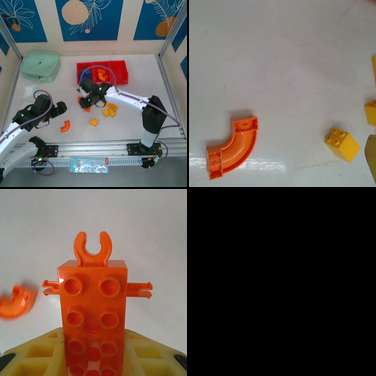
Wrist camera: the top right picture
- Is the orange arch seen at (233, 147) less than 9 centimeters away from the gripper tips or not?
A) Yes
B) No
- B
